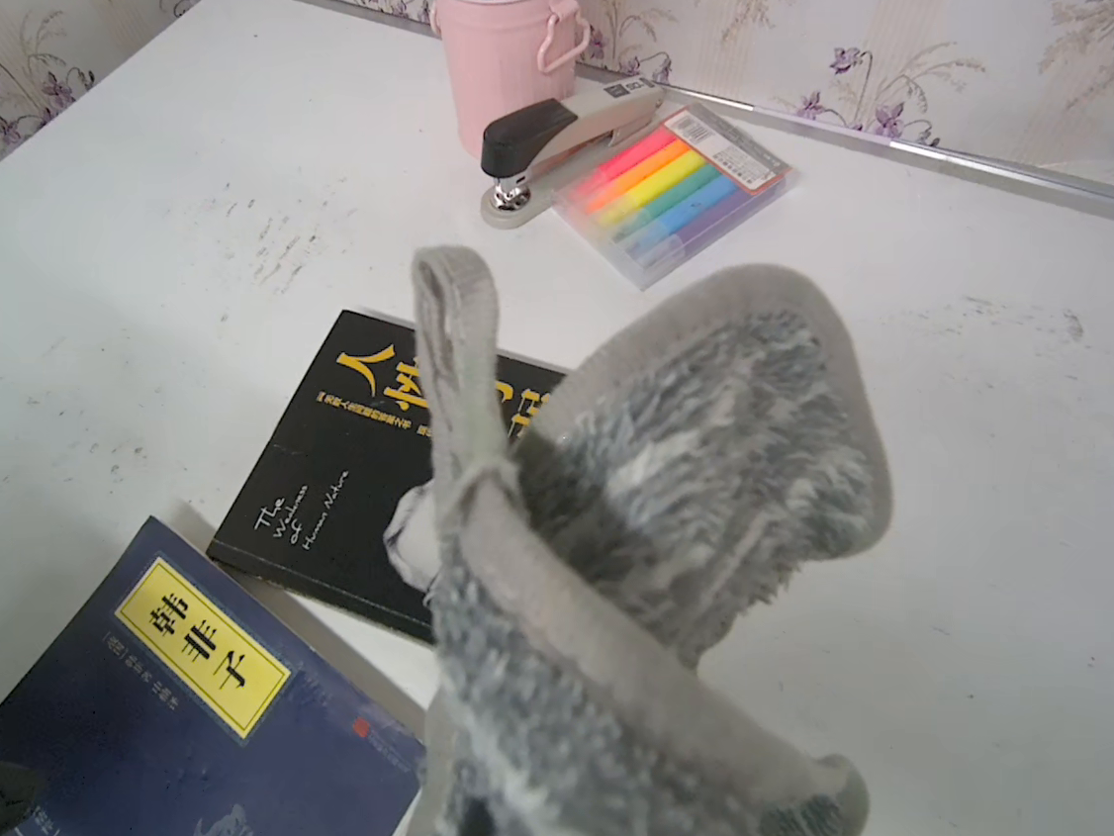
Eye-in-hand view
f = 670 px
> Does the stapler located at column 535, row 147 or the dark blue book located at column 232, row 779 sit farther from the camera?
stapler
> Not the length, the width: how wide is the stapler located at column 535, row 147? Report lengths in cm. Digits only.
5.9
